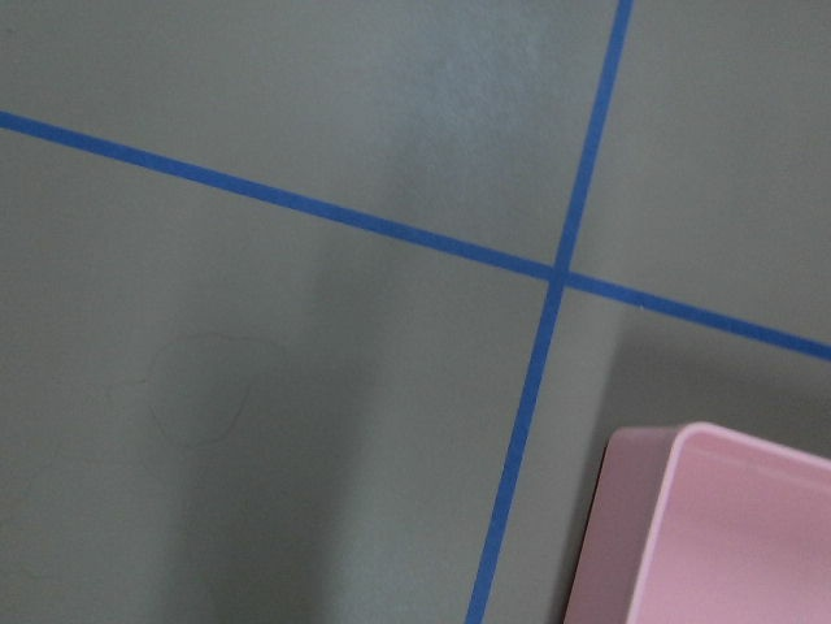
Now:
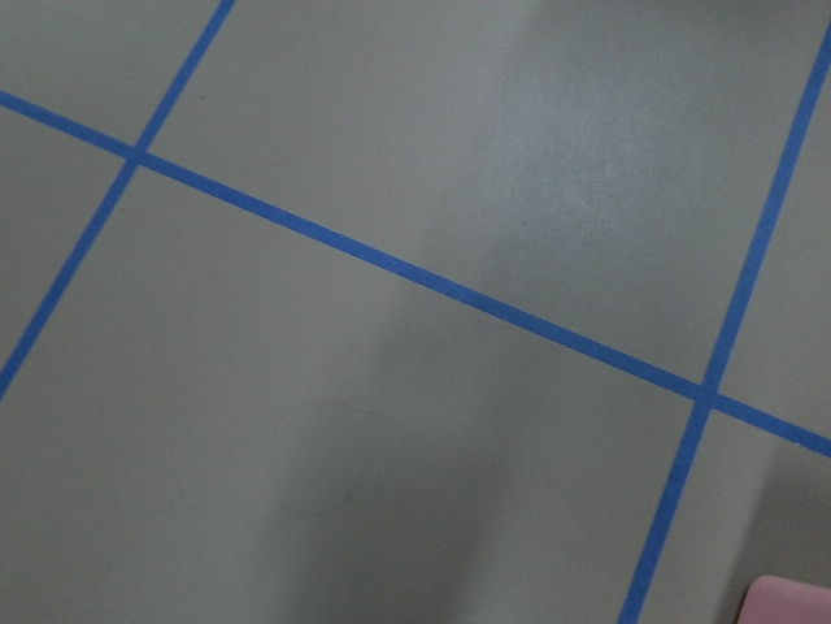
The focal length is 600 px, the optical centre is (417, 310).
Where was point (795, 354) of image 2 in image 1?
[635, 225]
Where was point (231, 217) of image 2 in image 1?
[66, 159]
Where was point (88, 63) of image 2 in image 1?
out of view
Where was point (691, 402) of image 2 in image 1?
[546, 283]
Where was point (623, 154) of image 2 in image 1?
[462, 48]
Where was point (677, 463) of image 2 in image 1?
[537, 341]
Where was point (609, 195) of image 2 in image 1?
[452, 93]
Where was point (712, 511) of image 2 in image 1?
[572, 379]
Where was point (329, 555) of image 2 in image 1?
[224, 478]
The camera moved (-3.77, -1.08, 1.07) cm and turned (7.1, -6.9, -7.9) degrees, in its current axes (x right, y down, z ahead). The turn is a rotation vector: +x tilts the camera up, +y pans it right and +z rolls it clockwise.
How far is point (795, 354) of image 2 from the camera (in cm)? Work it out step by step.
Match in image 1: (635, 225)
Lens distortion: small
With the camera's turn undone = (635, 225) rotated by (-7.1, 6.9, 7.9) degrees = (724, 334)
Shift in x = 724 - 795 = -71 px
Pixels from centre = 724 - 417 = 307 px
Depth = (focal length * move right - pixels from centre * move ahead) / shift = (600 * (-3.77) - 307 * 1.07) / (-71) = (-2262 - 328.49) / (-71) = -2590.49 / (-71) = 36.5 cm
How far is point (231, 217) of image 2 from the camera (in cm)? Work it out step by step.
Match in image 1: (66, 159)
Lens distortion: small
With the camera's turn undone = (66, 159) rotated by (-7.1, 6.9, 7.9) degrees = (181, 204)
Shift in x = 181 - 231 = -50 px
Pixels from centre = 181 - 417 = -236 px
Depth = (focal length * move right - pixels from centre * move ahead) / shift = (600 * (-3.77) - (-236) * 1.07) / (-50) = (-2262 - (-252.52)) / (-50) = -2009.48 / (-50) = 40.2 cm
